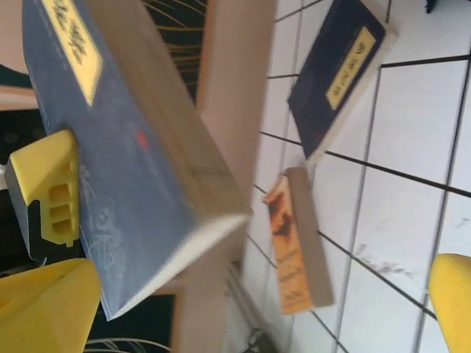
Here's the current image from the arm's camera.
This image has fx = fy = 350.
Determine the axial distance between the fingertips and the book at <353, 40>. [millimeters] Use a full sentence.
In the pointing direction, the distance still to close between the jaws and the book at <353, 40> is 326mm.

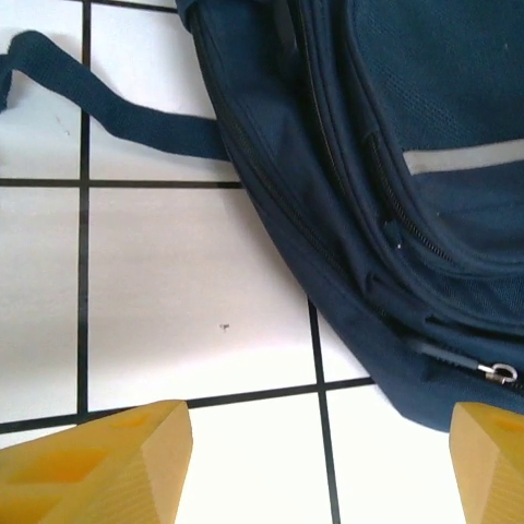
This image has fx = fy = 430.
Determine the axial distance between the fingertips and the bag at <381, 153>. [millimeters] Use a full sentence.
In the pointing direction, the distance still to close between the jaws and the bag at <381, 153> is 92mm.

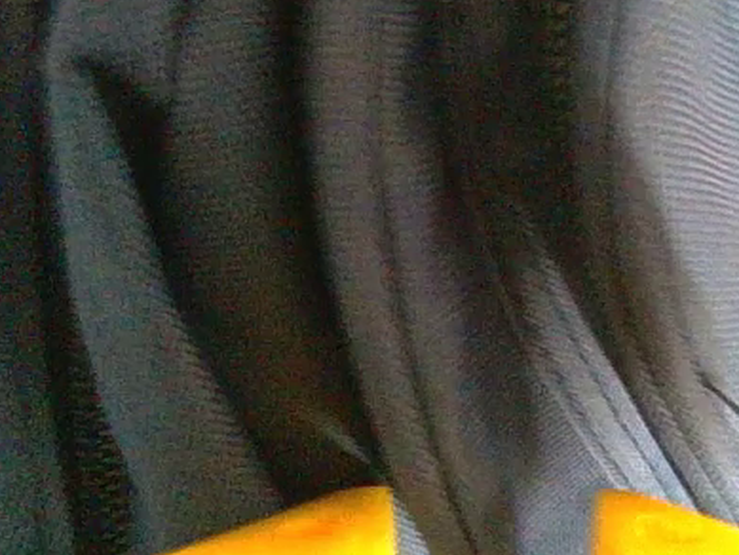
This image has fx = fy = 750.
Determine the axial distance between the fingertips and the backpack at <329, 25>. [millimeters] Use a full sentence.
In the pointing direction, the distance still to close between the jaws and the backpack at <329, 25> is 11mm.

